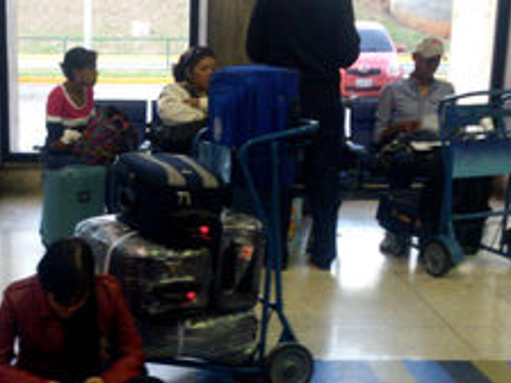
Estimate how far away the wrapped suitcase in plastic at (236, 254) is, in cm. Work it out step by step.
Endpoints: (244, 213), (234, 312)
Physical span ≈ 39.0 cm
Apparent span = √((244 − 234)² + (312 − 213)²) = 100 px
Focal length ≈ 1100 px
Depth = focal length × physical span / apparent span = 1100 × 39.0 / 100 = 429.0 cm
